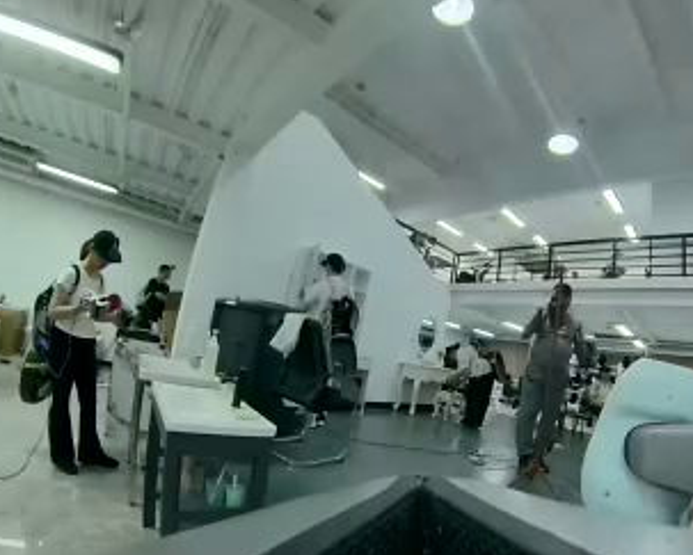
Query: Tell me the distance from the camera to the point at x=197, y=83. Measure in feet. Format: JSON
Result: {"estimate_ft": 8.1}
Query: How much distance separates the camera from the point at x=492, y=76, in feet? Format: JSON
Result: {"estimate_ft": 15.2}
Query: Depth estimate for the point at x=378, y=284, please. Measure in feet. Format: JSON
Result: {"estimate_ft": 14.9}
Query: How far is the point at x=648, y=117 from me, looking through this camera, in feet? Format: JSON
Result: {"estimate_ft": 13.2}
